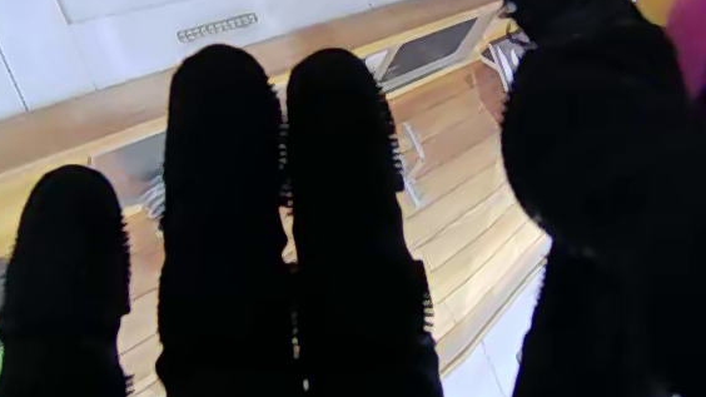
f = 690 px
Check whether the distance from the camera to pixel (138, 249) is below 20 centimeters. Nope
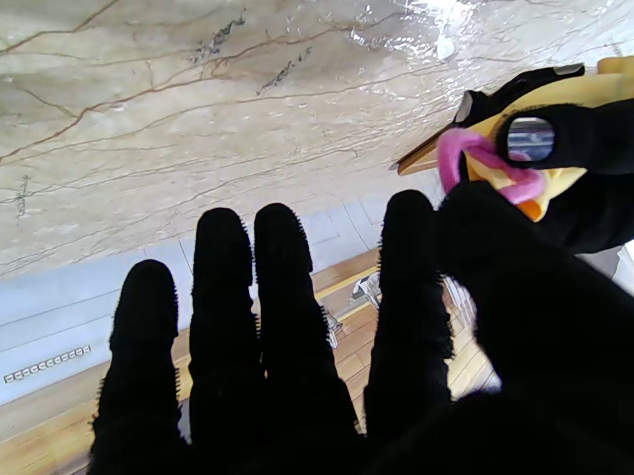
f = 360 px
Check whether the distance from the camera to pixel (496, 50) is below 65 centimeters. Yep
